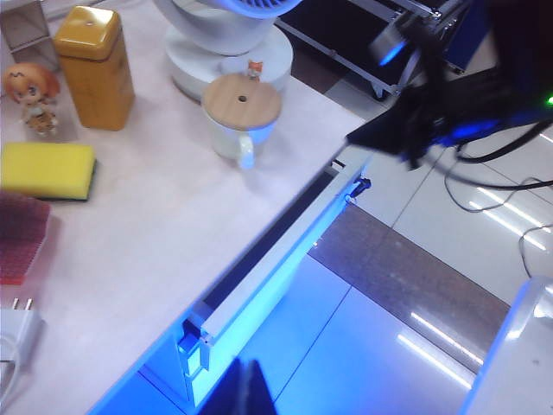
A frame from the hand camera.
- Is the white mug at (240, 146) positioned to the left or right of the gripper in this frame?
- Should be left.
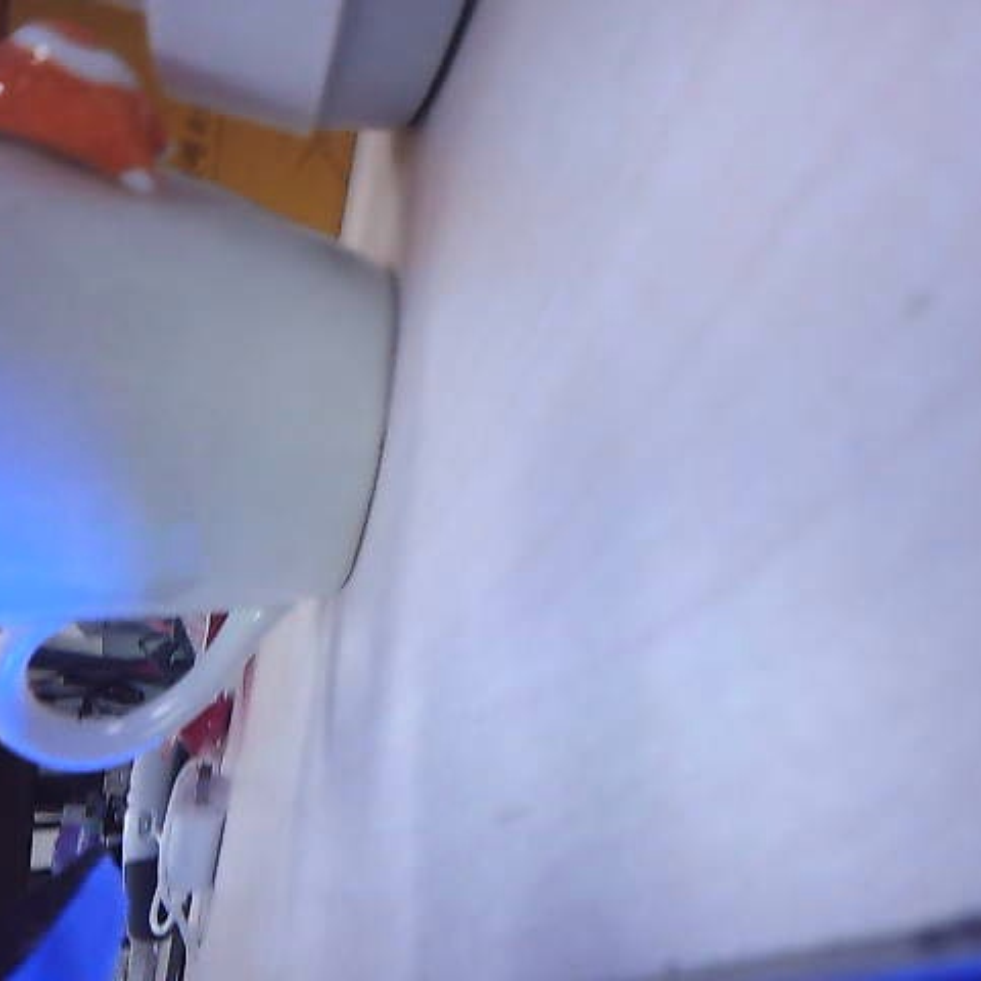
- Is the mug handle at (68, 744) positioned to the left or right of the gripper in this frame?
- Should be left.
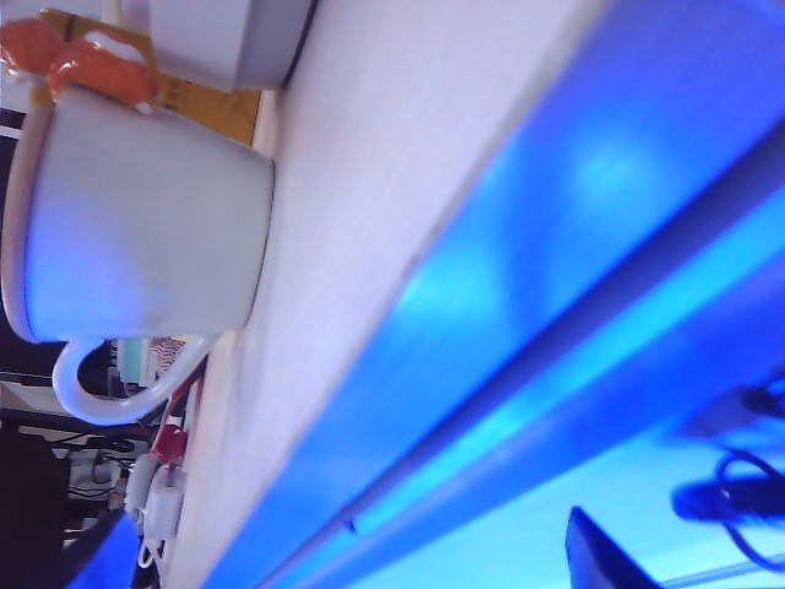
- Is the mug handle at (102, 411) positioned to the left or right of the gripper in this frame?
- Should be left.
